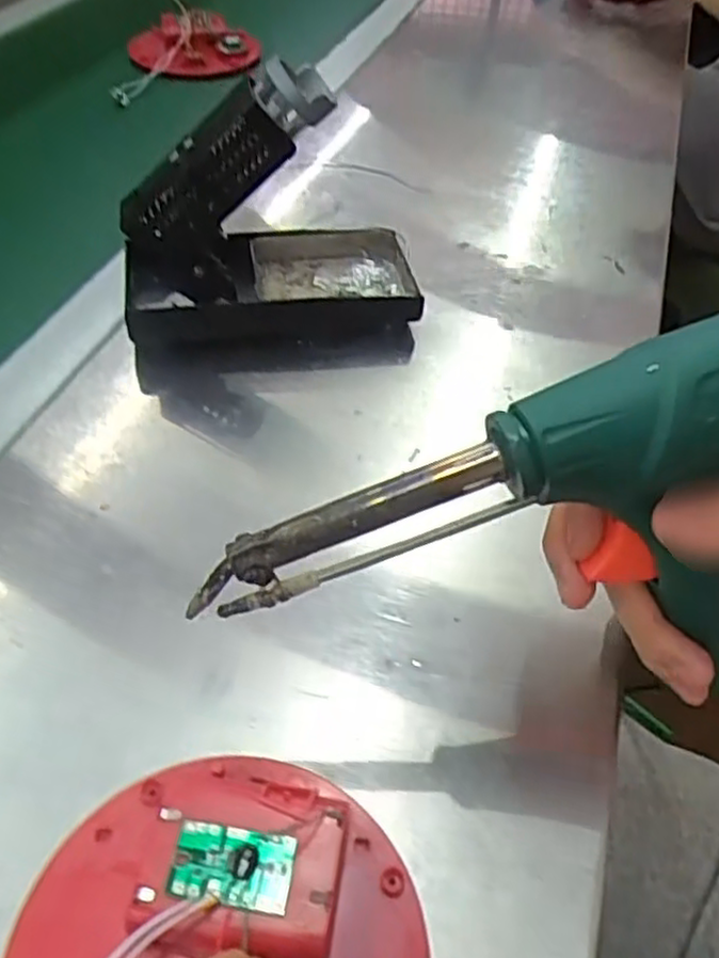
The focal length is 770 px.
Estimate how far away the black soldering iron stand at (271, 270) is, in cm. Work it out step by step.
Opposite edges: (278, 58), (278, 354)
Physical size ≈ 16.2 cm
Size in pixels = 354 - 58 = 296 px
Depth = focal length * physical size / size in pixels = 770 * 16.2 / 296 = 42.1 cm
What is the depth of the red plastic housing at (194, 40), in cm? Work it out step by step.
Opposite edges: (128, 55), (258, 40)
Physical size ≈ 13.1 cm
Size in pixels = sqrt((258 - 128)^2 + (55 - 40)^2) = 131 px
Depth = focal length * physical size / size in pixels = 770 * 13.1 / 131 = 77.0 cm
